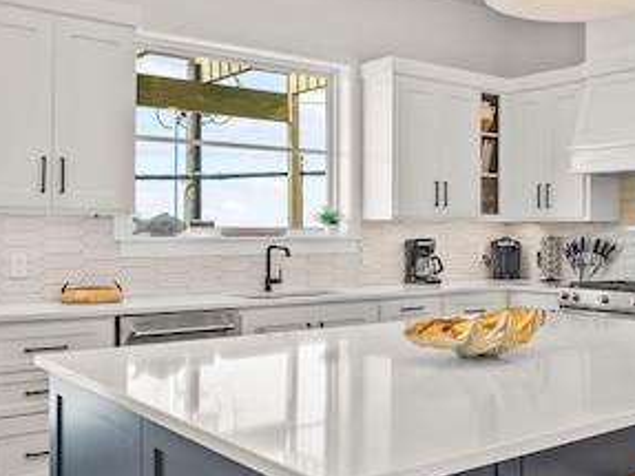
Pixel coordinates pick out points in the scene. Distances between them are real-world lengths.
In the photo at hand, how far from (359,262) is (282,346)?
2.84m

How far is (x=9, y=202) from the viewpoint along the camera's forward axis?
4.09 meters

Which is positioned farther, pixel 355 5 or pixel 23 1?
pixel 355 5

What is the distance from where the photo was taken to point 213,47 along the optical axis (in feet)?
16.3

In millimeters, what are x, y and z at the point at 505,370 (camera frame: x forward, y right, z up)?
(2194, 505, -357)

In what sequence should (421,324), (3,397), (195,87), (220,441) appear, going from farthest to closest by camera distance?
(195,87)
(3,397)
(421,324)
(220,441)

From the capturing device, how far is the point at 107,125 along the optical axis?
14.1ft

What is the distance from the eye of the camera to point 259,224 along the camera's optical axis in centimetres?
523

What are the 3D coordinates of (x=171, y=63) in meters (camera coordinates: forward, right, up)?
(4.93, -0.82, 1.01)

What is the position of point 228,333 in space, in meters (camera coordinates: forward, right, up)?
(4.28, -0.42, -0.47)

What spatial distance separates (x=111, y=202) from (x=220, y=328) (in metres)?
0.83

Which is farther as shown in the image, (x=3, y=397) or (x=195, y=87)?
(x=195, y=87)

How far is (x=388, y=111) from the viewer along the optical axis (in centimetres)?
524

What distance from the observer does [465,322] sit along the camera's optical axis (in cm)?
236

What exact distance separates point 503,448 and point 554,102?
4.42 metres

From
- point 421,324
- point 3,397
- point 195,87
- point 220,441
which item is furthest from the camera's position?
point 195,87

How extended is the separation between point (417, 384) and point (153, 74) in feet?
10.8

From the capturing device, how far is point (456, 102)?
5.53 meters

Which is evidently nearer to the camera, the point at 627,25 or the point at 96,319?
the point at 96,319

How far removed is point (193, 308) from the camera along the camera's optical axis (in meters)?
4.16

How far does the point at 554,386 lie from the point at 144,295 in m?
3.11

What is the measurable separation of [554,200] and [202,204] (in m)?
2.33

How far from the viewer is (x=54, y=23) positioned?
4.14 meters
